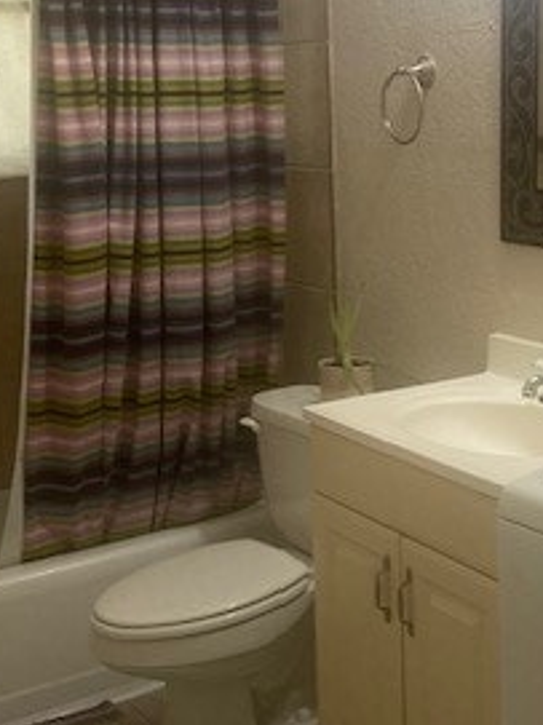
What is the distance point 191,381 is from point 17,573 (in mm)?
605

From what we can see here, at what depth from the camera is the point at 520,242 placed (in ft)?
7.69

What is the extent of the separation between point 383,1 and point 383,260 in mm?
584

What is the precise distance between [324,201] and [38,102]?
0.72m

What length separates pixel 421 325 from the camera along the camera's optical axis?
268cm

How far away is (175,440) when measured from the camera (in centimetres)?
300

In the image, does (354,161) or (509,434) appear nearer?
(509,434)

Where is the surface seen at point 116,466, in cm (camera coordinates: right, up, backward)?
(-38, -25, -297)

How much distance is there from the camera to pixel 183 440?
302 centimetres

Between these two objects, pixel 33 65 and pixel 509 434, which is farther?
pixel 33 65

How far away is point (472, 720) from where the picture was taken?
6.39 ft

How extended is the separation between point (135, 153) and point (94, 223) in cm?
18

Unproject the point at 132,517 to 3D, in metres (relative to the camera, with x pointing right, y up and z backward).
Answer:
(-0.34, -0.39, -3.02)

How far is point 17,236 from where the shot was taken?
3.24 m

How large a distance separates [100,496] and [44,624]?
33 cm

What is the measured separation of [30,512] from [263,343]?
694 mm

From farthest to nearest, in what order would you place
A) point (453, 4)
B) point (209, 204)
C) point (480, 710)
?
point (209, 204)
point (453, 4)
point (480, 710)

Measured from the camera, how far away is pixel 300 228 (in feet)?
10.1

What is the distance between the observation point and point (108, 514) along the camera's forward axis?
3.00 m

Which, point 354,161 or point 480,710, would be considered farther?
point 354,161

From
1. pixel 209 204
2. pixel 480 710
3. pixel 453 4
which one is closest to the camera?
pixel 480 710

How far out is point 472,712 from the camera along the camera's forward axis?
1.95 meters

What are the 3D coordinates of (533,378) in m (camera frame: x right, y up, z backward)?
(0.51, -0.03, -2.27)
